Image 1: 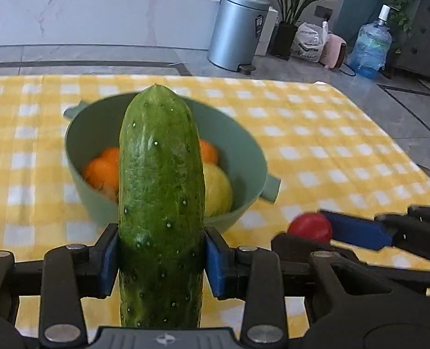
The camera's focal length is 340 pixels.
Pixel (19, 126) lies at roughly 39.3 cm from the camera.
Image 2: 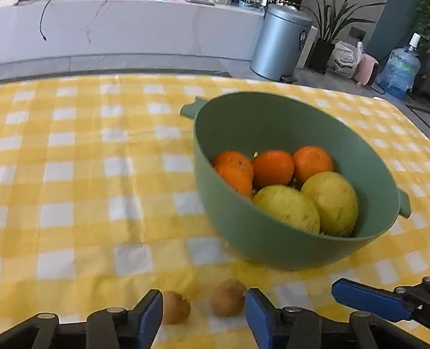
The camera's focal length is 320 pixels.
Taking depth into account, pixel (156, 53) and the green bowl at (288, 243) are 157.8 cm apart.
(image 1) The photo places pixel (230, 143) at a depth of 38.8 cm.
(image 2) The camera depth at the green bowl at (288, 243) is 20.6 cm.
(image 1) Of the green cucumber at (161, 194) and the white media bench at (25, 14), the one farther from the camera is the white media bench.
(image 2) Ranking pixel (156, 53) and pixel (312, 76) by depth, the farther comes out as pixel (312, 76).
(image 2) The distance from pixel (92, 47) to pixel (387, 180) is 152.6 cm.
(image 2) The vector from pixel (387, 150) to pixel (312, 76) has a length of 155.2 cm.
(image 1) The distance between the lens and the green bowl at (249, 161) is 36.1 cm.
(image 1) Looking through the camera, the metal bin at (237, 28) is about 158.4 cm away.
